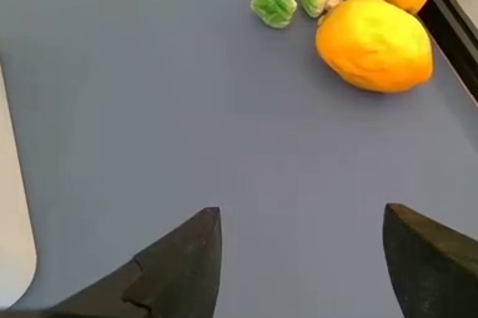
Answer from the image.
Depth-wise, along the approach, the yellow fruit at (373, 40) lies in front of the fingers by 0.16 m.
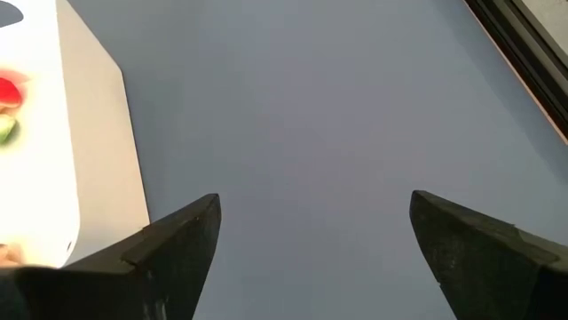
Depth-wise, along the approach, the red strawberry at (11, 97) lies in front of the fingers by 0.14 m.
